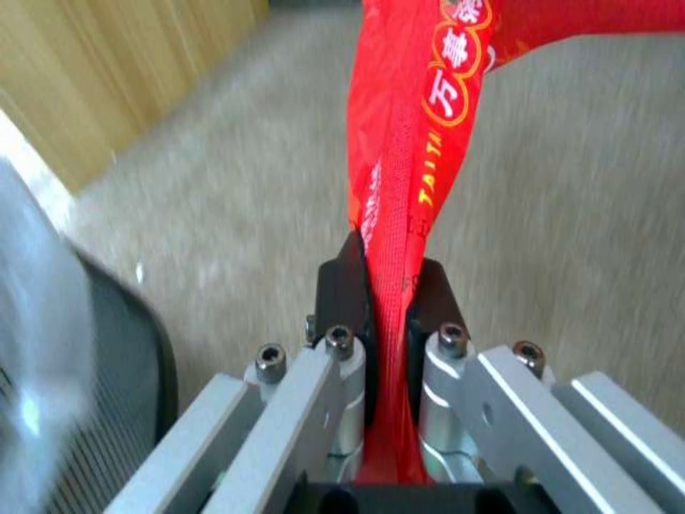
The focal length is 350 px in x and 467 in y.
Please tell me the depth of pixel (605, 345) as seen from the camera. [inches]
~10.9 in.
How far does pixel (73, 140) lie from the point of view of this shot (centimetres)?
~45.2 cm.
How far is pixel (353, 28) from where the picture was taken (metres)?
~0.587 m.
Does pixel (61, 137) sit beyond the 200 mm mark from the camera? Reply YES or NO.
YES.
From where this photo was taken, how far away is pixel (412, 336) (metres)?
~0.099 m.
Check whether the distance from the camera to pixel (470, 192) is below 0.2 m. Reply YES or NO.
NO.
